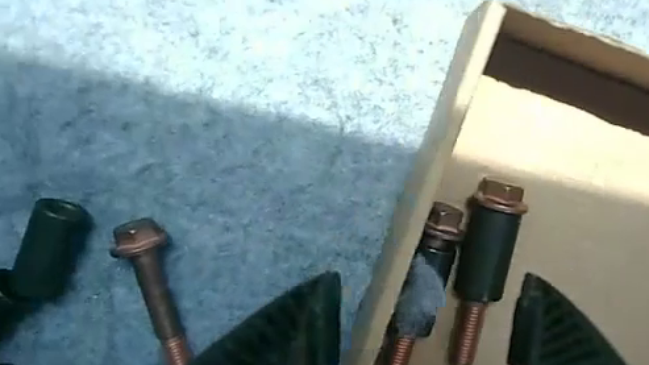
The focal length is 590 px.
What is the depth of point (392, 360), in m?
0.221
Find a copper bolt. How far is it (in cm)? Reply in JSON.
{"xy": [140, 239], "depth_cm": 21.0}
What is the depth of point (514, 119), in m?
0.219
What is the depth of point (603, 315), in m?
0.232
